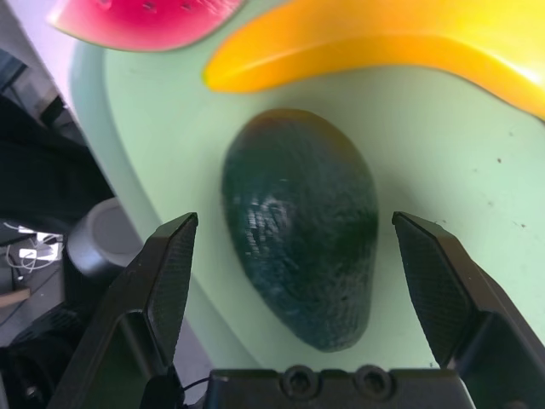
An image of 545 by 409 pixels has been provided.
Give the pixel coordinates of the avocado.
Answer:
(302, 260)

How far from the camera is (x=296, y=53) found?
0.14 m

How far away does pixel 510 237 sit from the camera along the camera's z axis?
12.0 centimetres

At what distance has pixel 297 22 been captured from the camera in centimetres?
14.2

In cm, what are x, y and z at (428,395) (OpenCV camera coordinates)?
(2.9, 3.4, 5.9)

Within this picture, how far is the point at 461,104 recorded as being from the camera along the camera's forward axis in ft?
0.43

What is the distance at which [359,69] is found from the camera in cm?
14.7

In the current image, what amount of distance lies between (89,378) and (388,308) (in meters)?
0.11

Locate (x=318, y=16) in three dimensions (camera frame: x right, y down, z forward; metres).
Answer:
(0.021, -0.079, 0.139)

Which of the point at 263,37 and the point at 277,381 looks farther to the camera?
the point at 263,37

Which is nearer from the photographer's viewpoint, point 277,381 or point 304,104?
point 277,381

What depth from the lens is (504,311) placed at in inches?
2.97

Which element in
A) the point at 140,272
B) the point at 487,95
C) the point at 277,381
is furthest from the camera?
the point at 487,95

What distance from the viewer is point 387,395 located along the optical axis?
60mm

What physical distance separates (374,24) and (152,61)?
121mm

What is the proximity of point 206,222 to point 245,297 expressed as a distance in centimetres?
4.1

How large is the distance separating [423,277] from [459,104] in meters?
0.07

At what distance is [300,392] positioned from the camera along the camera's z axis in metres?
0.06
